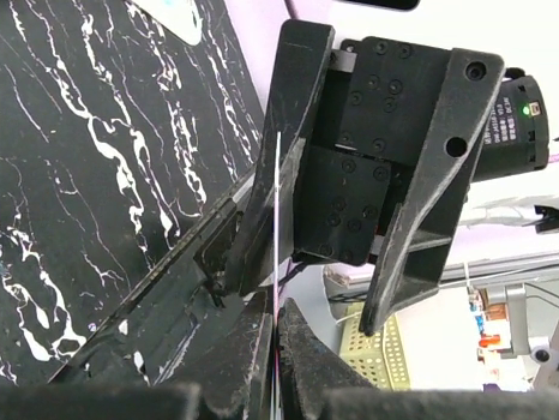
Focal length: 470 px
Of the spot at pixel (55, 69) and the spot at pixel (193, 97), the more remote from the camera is the spot at pixel (193, 97).
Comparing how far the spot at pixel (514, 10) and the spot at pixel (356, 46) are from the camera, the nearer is the spot at pixel (356, 46).
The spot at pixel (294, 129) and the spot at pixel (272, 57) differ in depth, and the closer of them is the spot at pixel (294, 129).
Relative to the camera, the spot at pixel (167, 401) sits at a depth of 32 mm.
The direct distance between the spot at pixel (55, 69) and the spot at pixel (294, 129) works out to 251 mm.
